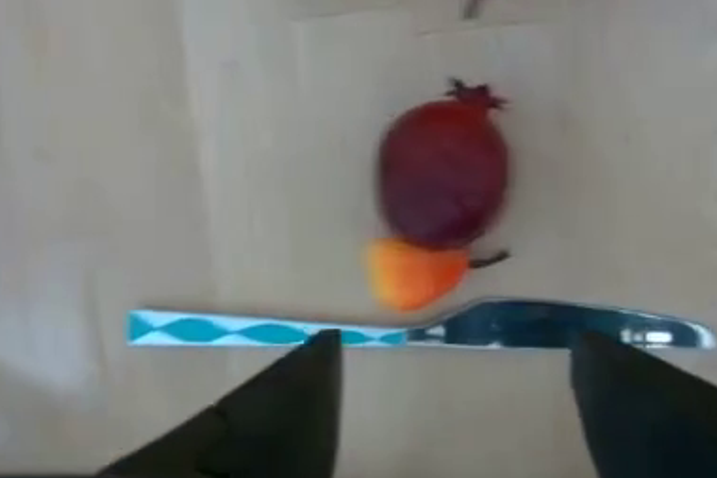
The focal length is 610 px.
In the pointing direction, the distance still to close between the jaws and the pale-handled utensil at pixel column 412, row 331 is 11 centimetres.
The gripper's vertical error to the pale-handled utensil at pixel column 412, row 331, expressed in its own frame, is 6 centimetres down.
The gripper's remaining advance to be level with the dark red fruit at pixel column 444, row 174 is 8 centimetres.
